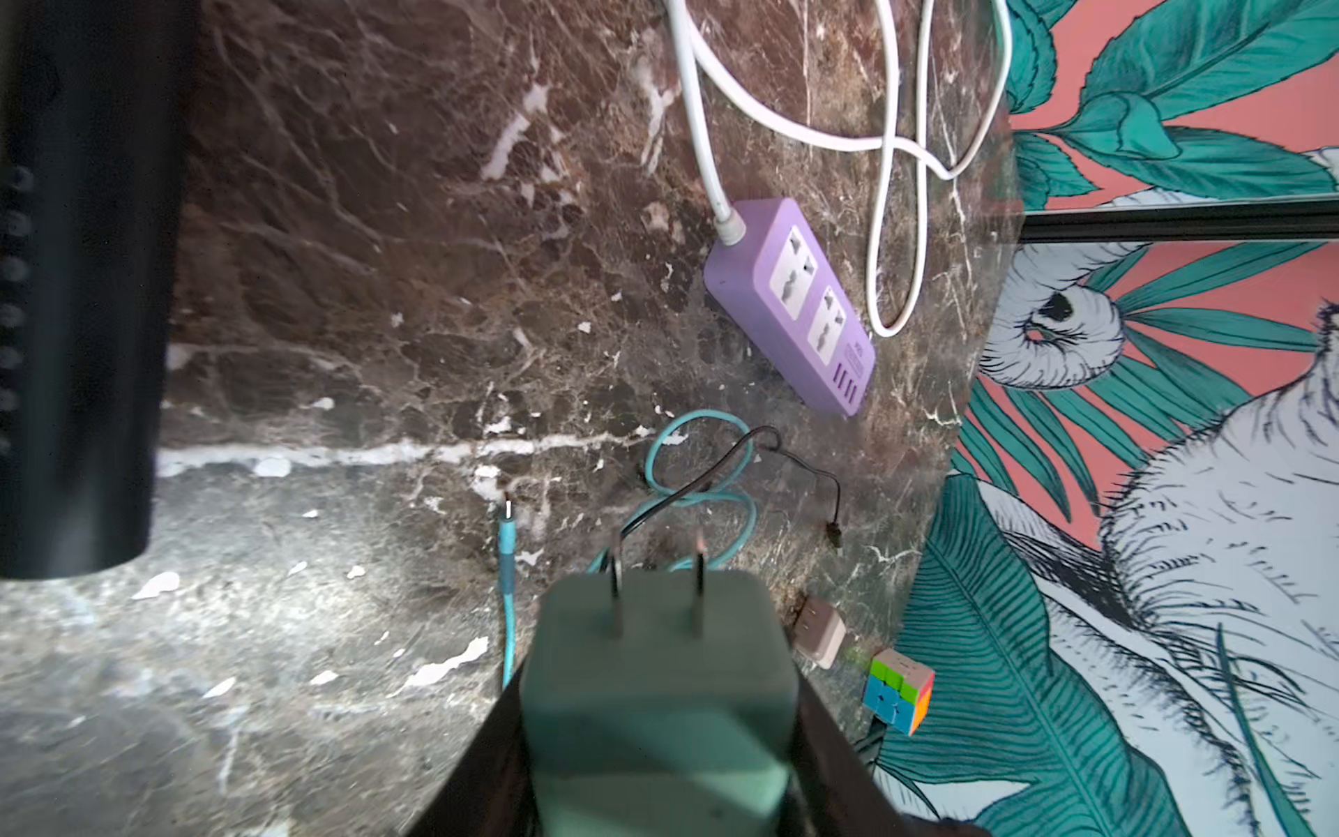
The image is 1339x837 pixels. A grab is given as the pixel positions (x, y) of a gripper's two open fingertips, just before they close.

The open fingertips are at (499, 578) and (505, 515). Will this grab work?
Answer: No

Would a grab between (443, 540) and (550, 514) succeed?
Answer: Yes

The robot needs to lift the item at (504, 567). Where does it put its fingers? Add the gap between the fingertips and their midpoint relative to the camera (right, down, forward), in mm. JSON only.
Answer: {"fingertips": [[467, 589], [533, 564]], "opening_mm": 28, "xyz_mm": [-63, 64, 189]}

